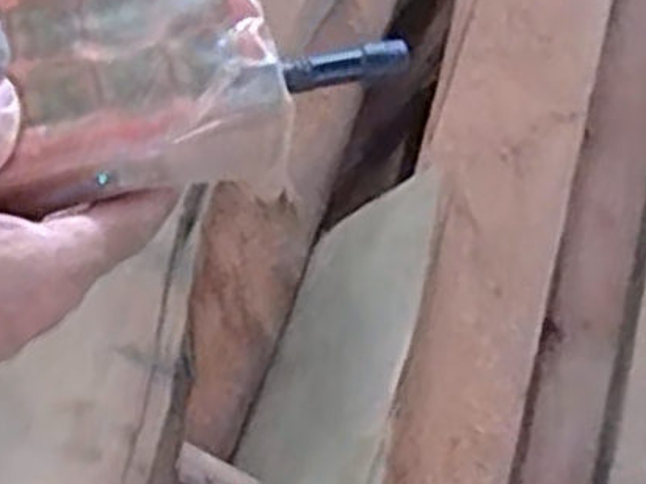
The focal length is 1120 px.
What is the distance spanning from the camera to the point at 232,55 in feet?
1.239

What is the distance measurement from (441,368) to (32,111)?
1012 mm

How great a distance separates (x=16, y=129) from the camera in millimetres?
356

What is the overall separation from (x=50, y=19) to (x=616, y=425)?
1.109m

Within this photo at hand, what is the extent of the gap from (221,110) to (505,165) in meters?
1.118

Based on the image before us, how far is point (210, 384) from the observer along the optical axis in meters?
1.482

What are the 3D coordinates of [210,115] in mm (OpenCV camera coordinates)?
(-37, -41, 368)

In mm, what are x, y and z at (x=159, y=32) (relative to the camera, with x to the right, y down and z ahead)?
(-56, -71, 380)

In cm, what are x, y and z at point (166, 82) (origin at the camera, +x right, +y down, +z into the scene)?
(-5.2, -5.3, 37.1)

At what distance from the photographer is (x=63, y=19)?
15.00 inches

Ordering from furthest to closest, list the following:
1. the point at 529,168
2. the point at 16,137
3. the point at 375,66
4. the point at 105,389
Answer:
the point at 529,168
the point at 105,389
the point at 375,66
the point at 16,137

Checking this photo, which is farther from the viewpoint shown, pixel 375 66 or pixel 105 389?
pixel 105 389

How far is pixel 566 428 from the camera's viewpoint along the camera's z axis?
1.424 m

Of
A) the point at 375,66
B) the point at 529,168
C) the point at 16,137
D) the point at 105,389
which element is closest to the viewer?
the point at 16,137

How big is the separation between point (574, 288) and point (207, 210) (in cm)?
49.8

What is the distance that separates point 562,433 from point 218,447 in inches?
17.17

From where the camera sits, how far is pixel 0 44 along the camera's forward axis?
1.211 feet

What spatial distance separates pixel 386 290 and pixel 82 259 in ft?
3.609

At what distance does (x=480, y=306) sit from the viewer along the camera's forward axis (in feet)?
4.417

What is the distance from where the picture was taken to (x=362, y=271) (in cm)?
148.9

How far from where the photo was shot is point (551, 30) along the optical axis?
1.508 meters
